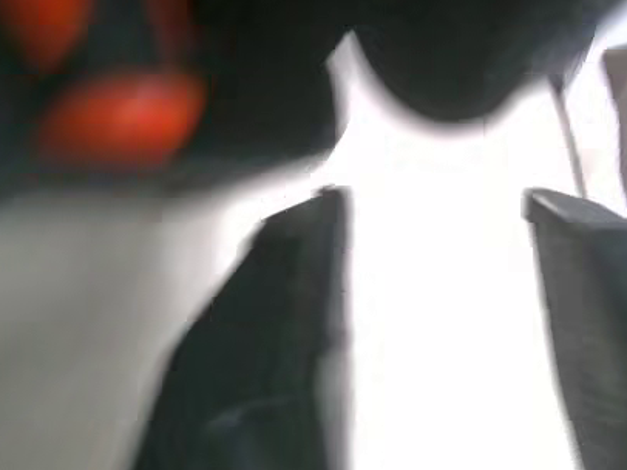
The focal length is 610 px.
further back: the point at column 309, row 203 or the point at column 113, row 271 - the point at column 113, row 271
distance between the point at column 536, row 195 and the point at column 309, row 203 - 0.035 meters
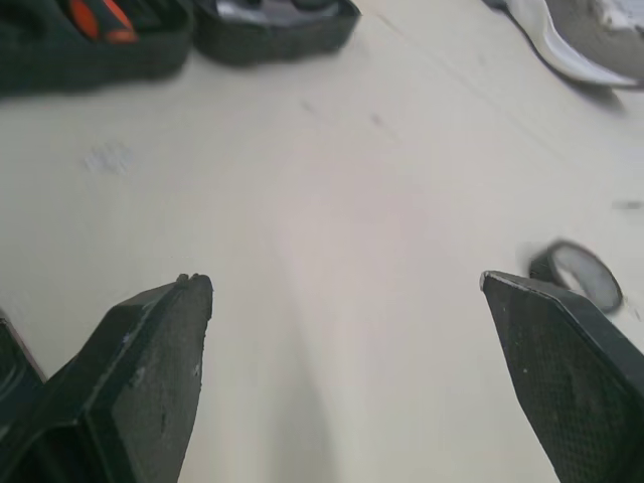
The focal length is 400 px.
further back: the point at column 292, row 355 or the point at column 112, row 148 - the point at column 112, row 148
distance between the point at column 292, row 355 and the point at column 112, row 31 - 0.181 meters
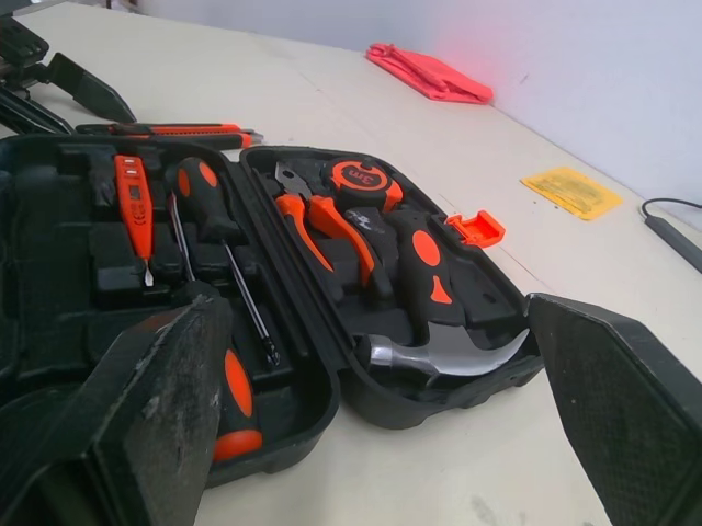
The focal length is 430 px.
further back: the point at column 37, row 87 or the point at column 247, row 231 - the point at column 37, row 87
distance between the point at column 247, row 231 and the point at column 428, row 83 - 0.621 meters
